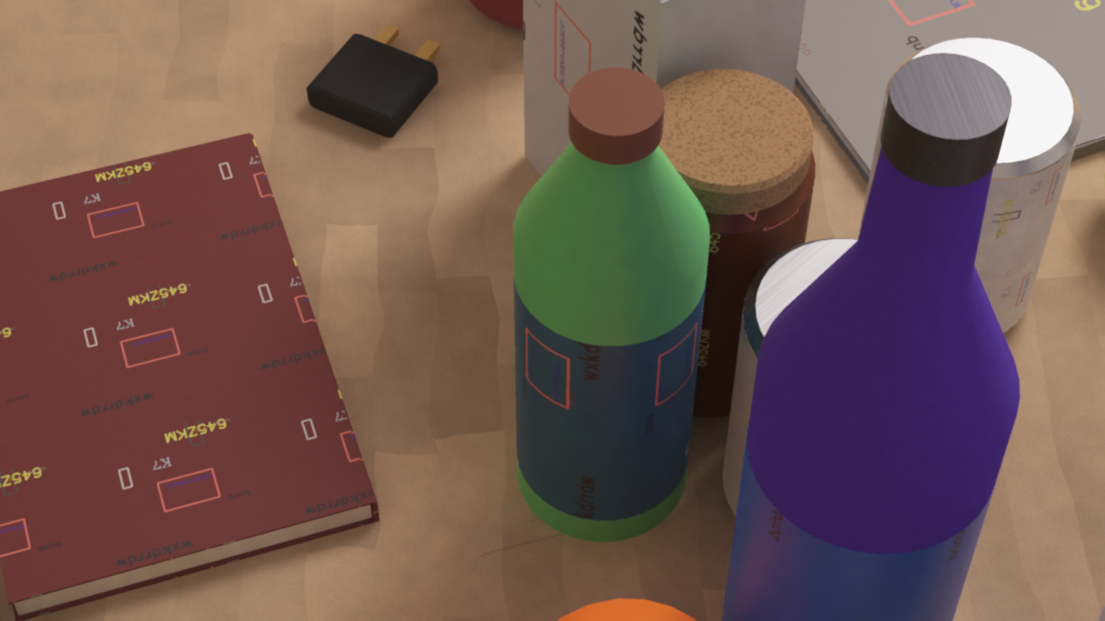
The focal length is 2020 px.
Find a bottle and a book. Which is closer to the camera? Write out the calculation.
Bottle: at (608, 318), depth ≈ 66.1 cm
Book: at (161, 381), depth ≈ 79.7 cm
Depths: 66.1 < 79.7
Answer: bottle
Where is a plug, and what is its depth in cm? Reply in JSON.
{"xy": [375, 82], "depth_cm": 90.1}
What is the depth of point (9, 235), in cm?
84.5
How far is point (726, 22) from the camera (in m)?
0.736
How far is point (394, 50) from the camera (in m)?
0.914
